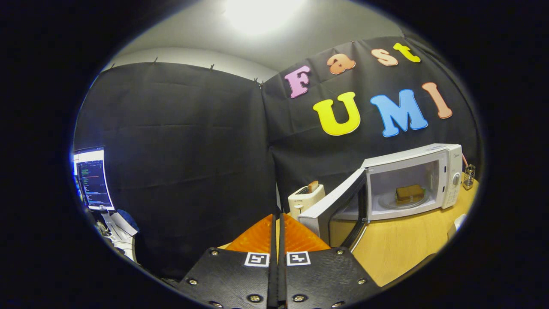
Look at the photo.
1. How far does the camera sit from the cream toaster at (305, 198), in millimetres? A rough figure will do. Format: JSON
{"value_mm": 525}
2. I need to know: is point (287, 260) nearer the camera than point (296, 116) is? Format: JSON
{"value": true}
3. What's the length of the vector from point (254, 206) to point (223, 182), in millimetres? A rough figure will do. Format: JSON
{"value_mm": 305}
